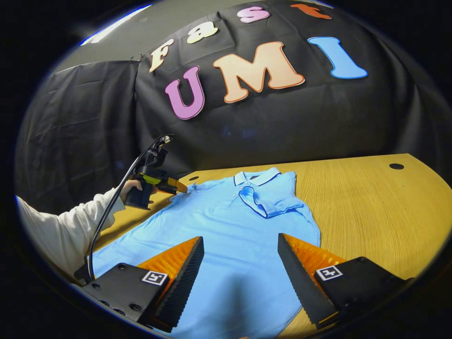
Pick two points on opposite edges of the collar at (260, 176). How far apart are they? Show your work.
Actual size: about 14.5 cm
Edge pixels: (234, 180), (276, 175)
Size in the image = sqrt((276 - 234)^2 + (180 - 175)^2) = 42 px
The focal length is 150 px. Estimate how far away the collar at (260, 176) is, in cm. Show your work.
Depth = focal length * actual size / size in the image = 150 * 14.5 / 42 = 51.8 cm
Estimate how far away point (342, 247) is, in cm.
15.4
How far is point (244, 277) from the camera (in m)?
0.156
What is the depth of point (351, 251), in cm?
13.9
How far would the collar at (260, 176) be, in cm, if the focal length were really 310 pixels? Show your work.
Depth = focal length * actual size / size in the image = 310 * 14.5 / 42 = 107.0 cm
